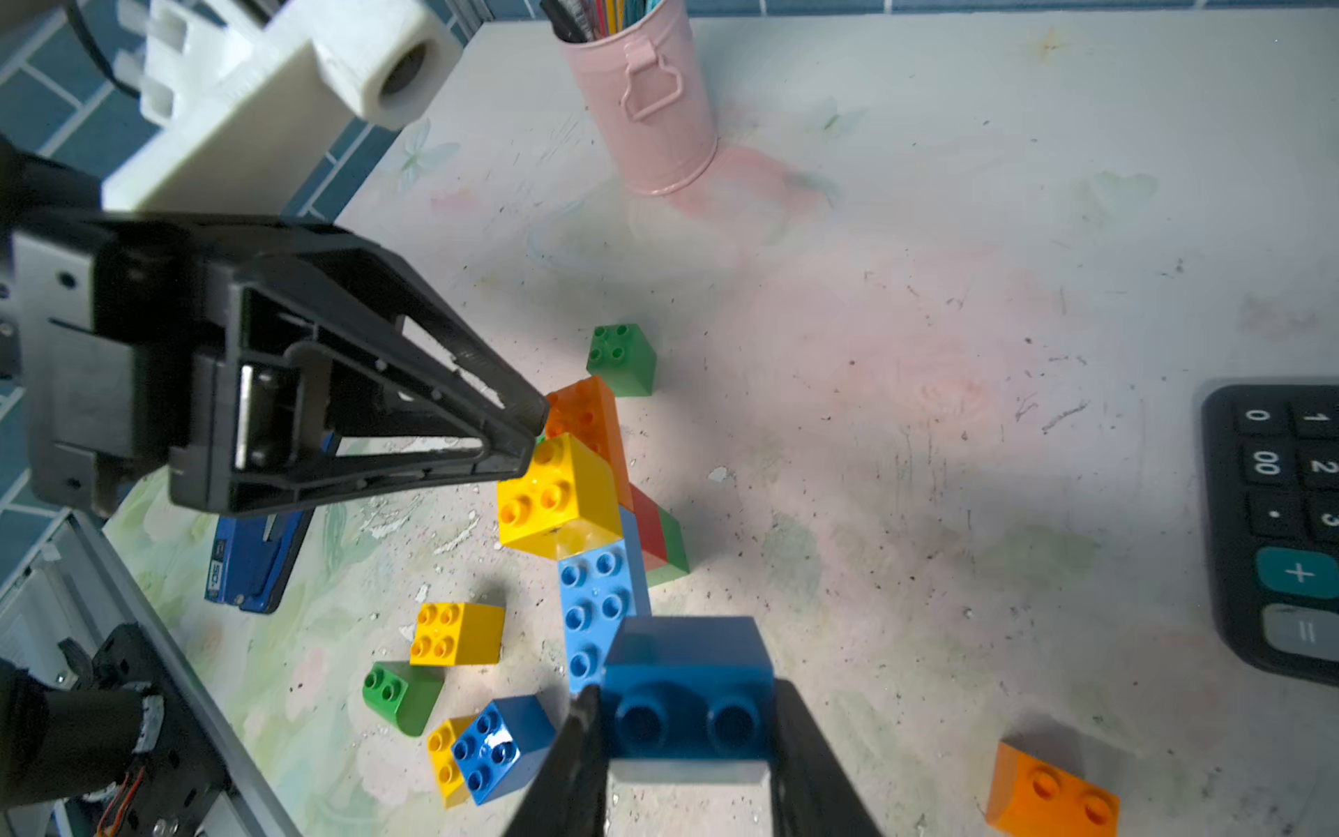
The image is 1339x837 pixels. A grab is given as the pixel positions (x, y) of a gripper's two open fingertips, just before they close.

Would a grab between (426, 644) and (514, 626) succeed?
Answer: Yes

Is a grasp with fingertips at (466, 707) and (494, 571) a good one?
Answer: Yes

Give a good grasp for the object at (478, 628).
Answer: [[456, 687], [474, 587]]

